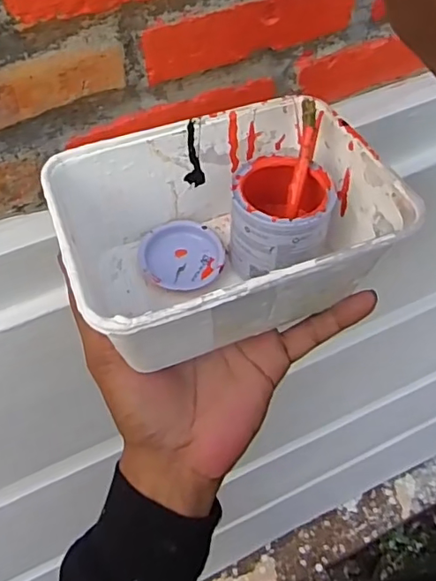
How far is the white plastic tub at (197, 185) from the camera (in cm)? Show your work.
Edge pixels: (80, 314), (421, 199)
Real size ≈ 20.1 cm
Size in the image = sqrt((421 - 80)^2 + (314 - 199)^2) = 360 px
Focal length ≈ 530 px
Depth = focal length * real size / size in the image = 530 * 20.1 / 360 = 29.6 cm
